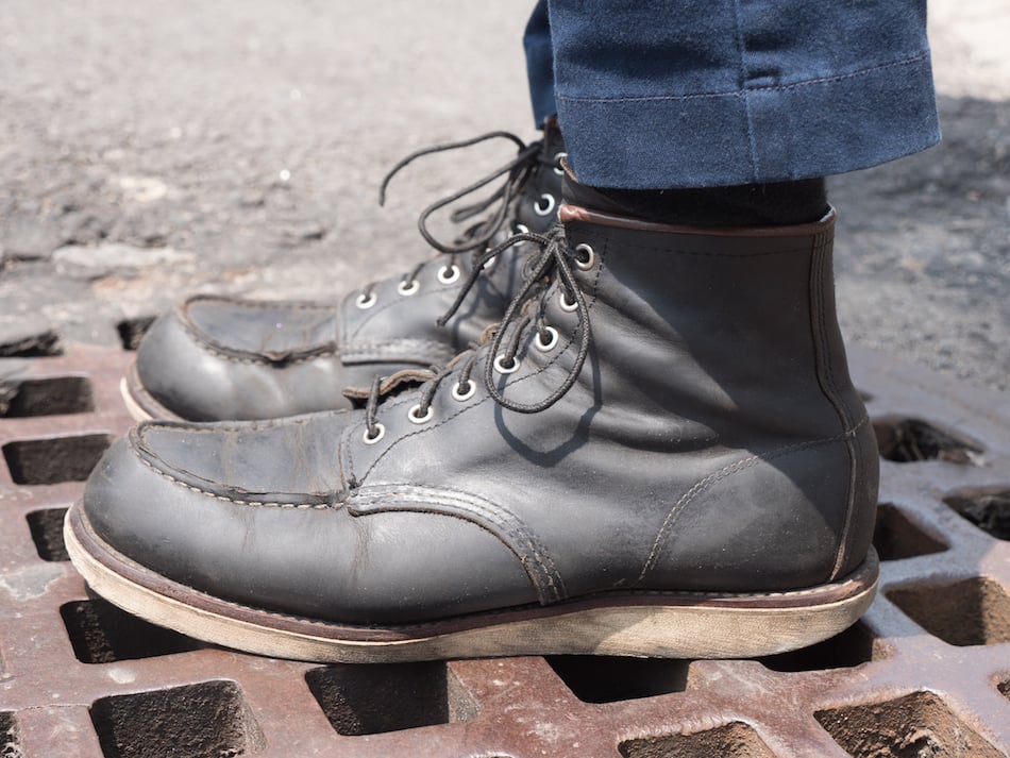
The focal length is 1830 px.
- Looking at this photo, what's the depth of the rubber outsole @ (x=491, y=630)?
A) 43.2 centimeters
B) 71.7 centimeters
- B
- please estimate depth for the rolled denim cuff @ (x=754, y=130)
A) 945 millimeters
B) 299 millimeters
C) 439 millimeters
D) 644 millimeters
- D
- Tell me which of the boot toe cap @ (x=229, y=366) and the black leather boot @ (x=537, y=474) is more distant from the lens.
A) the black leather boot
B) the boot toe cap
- B
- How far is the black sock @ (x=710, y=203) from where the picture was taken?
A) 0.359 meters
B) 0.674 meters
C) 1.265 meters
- B
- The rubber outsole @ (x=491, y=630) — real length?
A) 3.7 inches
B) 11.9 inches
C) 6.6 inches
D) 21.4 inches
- B
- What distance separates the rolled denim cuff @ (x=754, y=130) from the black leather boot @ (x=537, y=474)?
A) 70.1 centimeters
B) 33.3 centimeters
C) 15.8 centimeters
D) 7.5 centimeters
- C
